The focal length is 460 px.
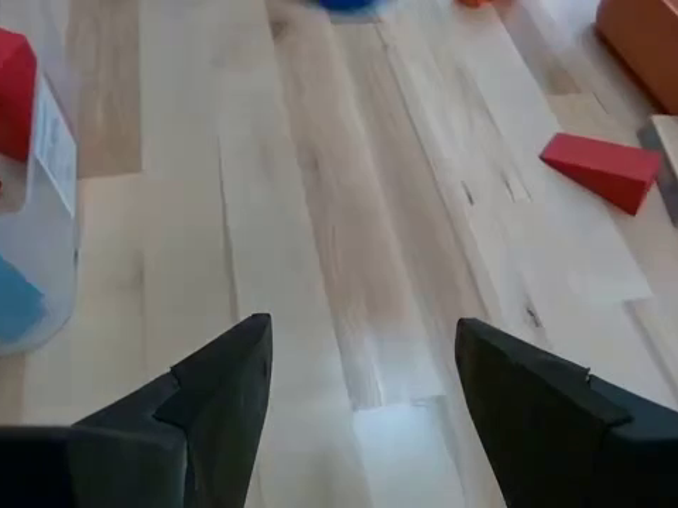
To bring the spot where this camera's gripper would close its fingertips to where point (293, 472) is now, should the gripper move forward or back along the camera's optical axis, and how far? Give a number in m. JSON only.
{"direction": "forward", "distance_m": 0.080}

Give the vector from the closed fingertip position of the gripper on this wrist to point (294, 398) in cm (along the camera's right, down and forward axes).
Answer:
(-2.7, 4.5, 9.4)

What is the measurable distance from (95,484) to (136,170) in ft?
0.80

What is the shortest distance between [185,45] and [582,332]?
0.30 metres

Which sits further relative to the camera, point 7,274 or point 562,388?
point 7,274

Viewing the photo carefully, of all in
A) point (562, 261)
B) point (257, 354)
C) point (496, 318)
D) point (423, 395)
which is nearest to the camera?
point (257, 354)

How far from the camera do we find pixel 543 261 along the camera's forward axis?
252 mm

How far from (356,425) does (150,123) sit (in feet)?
0.68

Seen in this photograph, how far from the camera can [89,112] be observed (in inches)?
10.57

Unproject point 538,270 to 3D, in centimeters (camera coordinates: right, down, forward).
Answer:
(10.7, 0.9, 24.9)

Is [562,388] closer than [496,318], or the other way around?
[562,388]

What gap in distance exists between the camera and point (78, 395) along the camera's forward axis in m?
0.19

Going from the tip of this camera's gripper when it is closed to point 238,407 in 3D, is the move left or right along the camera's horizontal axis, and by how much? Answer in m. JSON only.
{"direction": "left", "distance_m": 0.025}

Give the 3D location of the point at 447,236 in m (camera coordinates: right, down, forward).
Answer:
(0.059, -0.010, 0.253)

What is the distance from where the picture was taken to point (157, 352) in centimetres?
20.7

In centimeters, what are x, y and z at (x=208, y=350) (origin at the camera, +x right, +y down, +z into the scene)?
(-2.4, 1.8, 8.3)

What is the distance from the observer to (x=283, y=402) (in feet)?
0.66

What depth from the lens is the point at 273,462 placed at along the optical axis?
7.49 inches

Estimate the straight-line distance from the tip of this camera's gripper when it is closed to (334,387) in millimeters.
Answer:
107

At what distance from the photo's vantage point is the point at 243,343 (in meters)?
0.09

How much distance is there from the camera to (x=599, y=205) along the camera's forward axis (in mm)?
275

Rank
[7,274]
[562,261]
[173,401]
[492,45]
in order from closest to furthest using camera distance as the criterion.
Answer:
[173,401], [7,274], [562,261], [492,45]

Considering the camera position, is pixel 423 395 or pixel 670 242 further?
pixel 670 242

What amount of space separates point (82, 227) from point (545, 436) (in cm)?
23.3

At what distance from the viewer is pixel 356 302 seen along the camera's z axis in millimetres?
229

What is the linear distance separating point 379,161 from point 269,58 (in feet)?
0.36

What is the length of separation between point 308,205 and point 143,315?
10.2cm
